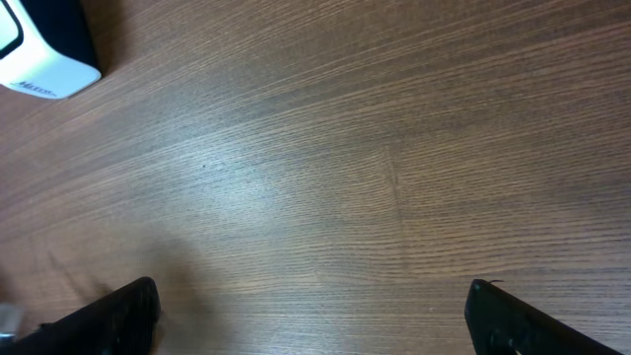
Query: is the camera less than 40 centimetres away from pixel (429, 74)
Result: Yes
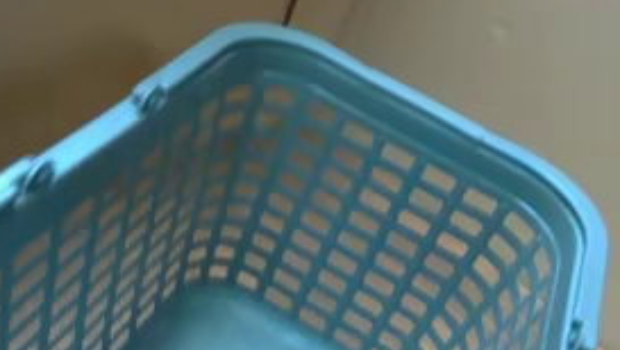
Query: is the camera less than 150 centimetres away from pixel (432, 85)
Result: Yes
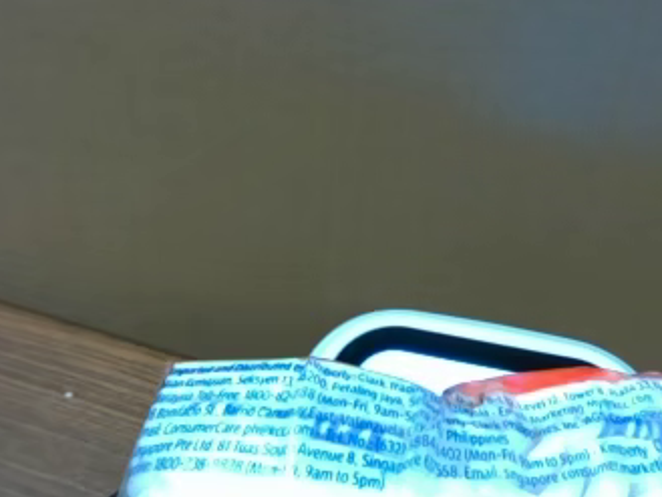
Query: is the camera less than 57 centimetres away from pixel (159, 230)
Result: Yes
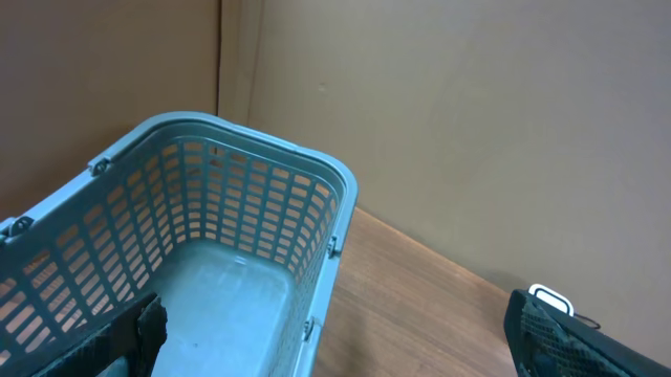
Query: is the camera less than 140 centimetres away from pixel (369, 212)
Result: Yes
